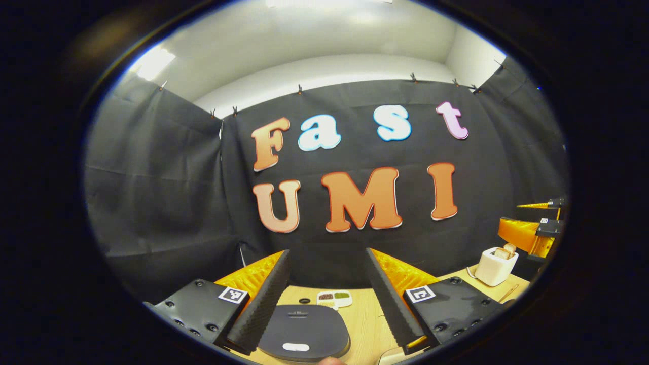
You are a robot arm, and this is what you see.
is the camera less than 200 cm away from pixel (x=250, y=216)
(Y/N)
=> Y.
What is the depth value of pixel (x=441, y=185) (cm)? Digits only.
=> 62.5
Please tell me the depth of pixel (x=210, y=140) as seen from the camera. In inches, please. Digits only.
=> 35.9
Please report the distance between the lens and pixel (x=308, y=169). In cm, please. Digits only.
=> 83.2
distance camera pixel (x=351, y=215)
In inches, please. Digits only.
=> 28.4
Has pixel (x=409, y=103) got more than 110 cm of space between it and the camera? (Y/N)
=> N.
